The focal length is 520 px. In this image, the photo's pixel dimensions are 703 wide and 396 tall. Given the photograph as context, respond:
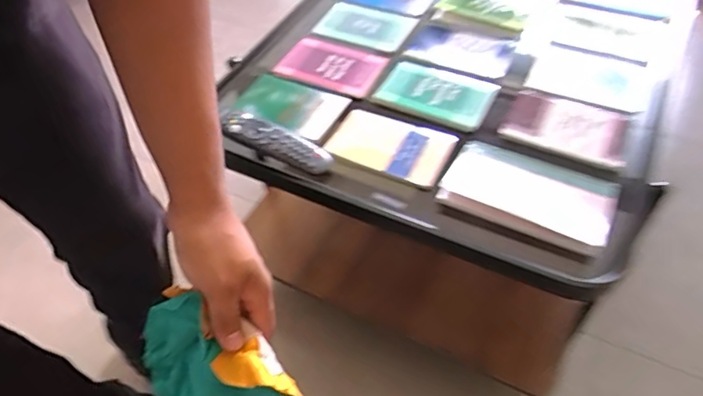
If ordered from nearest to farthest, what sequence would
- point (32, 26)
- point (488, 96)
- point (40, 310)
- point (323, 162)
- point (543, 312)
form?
point (32, 26), point (323, 162), point (488, 96), point (543, 312), point (40, 310)

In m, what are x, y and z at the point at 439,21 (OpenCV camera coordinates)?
(0.139, -0.278, 0.817)

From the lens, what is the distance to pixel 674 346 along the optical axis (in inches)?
35.72

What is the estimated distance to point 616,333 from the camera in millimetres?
925

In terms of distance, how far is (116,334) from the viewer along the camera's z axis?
851mm

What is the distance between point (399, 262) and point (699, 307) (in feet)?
1.839

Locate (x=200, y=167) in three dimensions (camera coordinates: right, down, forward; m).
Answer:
(-0.112, -0.022, 0.384)

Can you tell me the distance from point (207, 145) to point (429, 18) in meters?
0.578

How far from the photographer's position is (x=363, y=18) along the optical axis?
84.9 cm

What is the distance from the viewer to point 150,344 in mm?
439

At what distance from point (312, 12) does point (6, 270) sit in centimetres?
99.6

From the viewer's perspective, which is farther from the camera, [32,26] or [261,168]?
[261,168]

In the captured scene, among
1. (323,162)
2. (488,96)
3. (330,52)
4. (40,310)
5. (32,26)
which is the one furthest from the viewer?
(40,310)

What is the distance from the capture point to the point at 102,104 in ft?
1.646

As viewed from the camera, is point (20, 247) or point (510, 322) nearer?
point (510, 322)

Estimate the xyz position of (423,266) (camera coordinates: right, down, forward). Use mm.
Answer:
(146, 140, 1058)

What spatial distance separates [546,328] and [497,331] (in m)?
0.091

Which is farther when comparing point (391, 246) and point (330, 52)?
point (391, 246)

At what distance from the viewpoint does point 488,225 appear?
58.8 cm

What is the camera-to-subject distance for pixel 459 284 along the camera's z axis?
102.1cm

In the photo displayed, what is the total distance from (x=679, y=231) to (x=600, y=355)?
1.149 feet

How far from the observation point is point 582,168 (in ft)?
2.005
